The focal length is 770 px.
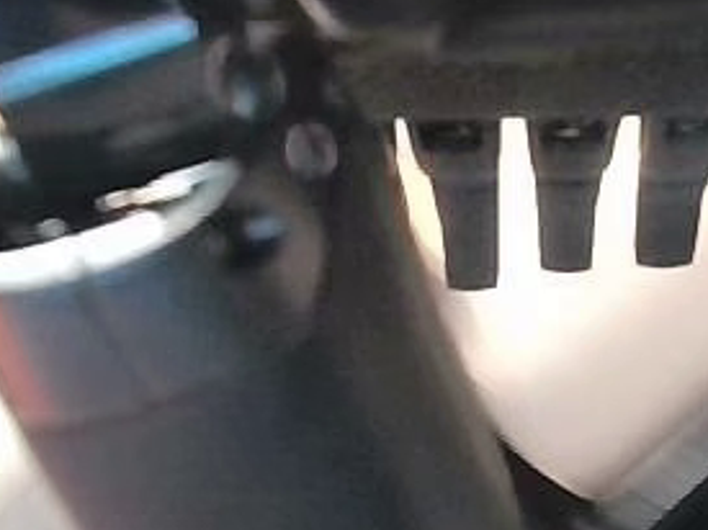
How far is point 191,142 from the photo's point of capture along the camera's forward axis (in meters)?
0.063

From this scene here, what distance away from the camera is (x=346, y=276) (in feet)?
0.228

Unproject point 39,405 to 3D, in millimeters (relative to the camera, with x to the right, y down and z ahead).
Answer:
(-25, 12, 68)

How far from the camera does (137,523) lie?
0.073 m

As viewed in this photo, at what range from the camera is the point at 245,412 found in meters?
0.068

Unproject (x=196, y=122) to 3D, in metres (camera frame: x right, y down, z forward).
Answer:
(-0.011, -0.010, 0.063)

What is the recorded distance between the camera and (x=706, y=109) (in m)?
0.069

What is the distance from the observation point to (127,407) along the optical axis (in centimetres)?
6.7

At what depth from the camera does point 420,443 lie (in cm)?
7.7

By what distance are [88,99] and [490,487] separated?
0.183 feet

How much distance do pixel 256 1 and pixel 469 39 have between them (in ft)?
0.052

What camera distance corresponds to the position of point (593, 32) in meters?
0.058

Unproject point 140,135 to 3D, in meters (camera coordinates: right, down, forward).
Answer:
(-0.016, -0.010, 0.064)

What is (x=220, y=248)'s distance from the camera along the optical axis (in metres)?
0.062
